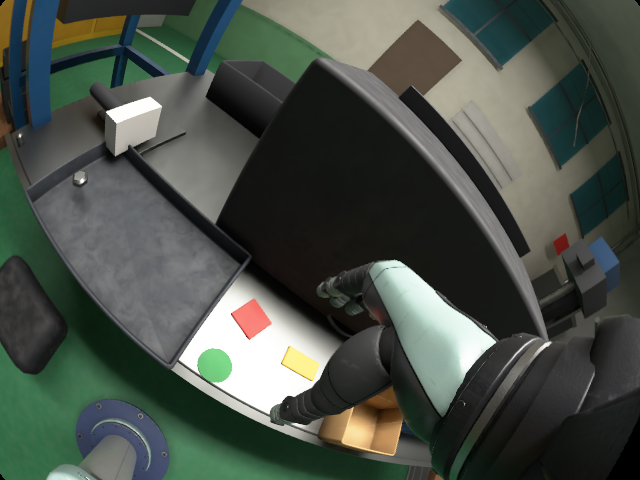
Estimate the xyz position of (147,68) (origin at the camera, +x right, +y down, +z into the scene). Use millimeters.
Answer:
(-976, -970, 848)

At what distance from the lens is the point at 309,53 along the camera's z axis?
273.0 cm

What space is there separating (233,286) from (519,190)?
4216 mm

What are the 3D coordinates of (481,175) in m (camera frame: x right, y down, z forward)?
(0.521, -0.208, 0.630)

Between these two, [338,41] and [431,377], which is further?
[338,41]

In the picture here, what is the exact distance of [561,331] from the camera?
2533mm

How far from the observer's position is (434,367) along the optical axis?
6.2 centimetres

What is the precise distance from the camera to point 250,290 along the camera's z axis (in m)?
0.526

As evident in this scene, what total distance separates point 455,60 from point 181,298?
3669mm

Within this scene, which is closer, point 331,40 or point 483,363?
point 483,363

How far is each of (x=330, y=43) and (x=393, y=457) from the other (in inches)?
157.04

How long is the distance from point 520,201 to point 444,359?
439.0cm

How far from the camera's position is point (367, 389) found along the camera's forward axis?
8.6cm

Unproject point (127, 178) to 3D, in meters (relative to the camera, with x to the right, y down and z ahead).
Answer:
(-0.474, -0.151, 0.441)

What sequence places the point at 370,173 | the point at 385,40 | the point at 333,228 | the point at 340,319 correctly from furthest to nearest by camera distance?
the point at 385,40, the point at 340,319, the point at 333,228, the point at 370,173

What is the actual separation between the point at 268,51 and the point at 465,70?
113.77 inches

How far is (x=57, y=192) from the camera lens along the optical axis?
296 millimetres

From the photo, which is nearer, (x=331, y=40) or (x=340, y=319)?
(x=340, y=319)

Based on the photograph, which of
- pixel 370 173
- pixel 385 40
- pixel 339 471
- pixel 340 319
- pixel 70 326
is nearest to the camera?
pixel 370 173

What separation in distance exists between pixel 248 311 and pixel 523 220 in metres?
4.516

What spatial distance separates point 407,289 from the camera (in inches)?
4.01

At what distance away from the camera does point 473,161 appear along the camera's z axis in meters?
0.615

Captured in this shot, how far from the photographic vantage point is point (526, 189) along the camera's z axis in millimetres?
2770
